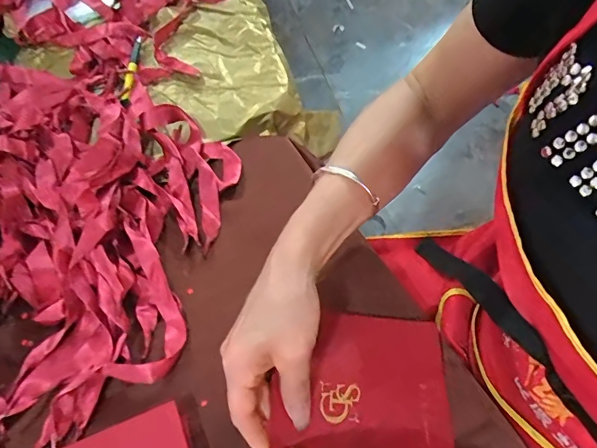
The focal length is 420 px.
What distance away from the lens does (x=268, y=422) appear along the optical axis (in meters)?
0.28

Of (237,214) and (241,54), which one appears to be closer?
(237,214)

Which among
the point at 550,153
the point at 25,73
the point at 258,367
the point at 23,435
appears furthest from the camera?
the point at 25,73

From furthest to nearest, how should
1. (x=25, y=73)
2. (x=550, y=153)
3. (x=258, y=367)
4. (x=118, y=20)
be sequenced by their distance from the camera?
(x=118, y=20)
(x=25, y=73)
(x=258, y=367)
(x=550, y=153)

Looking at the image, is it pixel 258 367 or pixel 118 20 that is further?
pixel 118 20

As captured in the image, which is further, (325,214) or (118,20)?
(118,20)

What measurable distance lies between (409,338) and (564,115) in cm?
20.9

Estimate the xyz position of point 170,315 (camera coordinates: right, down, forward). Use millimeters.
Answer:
(-118, 85, 389)

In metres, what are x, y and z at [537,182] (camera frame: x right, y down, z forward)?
(0.116, -0.020, 0.209)

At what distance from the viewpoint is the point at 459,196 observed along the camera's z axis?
1018 mm

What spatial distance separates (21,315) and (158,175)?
0.624 feet

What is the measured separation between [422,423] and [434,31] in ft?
4.59

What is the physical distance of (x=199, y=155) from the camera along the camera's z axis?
462mm

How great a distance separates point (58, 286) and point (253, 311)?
22.1 cm

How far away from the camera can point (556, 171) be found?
0.654 ft

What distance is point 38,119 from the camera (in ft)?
1.58

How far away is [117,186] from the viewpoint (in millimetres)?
439

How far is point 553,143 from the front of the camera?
19.8 cm

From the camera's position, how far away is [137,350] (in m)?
0.38

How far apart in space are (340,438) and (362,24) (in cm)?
139.8

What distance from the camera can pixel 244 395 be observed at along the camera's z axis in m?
0.27

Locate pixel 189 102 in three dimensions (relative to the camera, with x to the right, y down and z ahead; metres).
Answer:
(-0.131, -0.146, 0.511)

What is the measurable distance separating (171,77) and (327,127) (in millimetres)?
225
